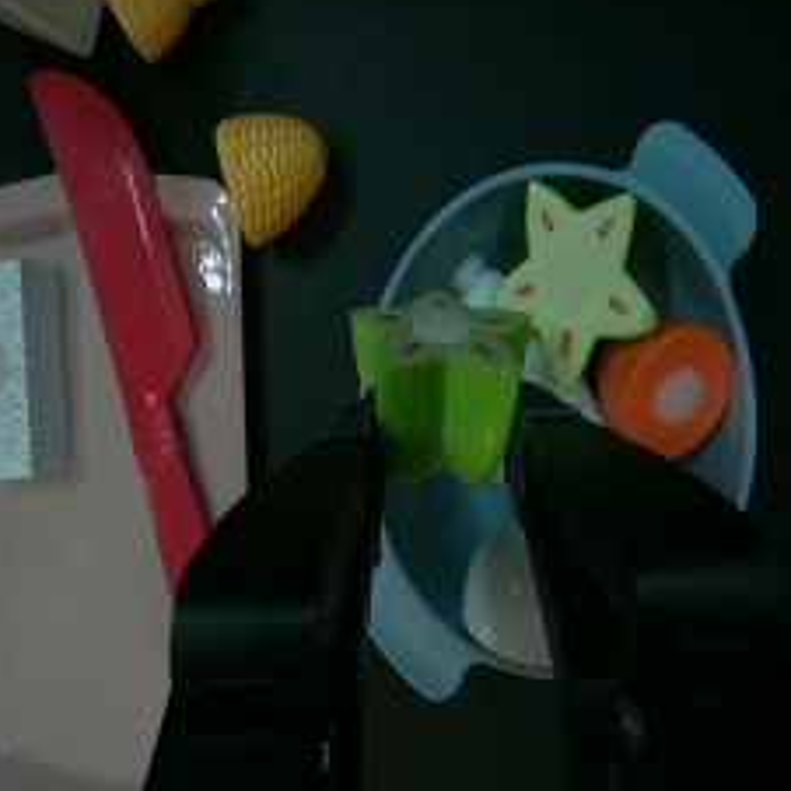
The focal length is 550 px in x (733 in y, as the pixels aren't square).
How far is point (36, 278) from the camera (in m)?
0.233
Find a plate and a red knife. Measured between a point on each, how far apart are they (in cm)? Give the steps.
Plate: pixel (64, 593), depth: about 24.9 cm
Red knife: pixel (110, 190), depth: about 22.7 cm
Offset in the image plane: about 13.8 cm
Depth offset = 24.9 - 22.7 = 2.2 cm
Total distance = sqrt(offset in the image plane^2 + depth offset^2) = sqrt(13.8^2 + 2.2^2) = 14.0 cm
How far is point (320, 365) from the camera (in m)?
0.227
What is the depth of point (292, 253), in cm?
22.8
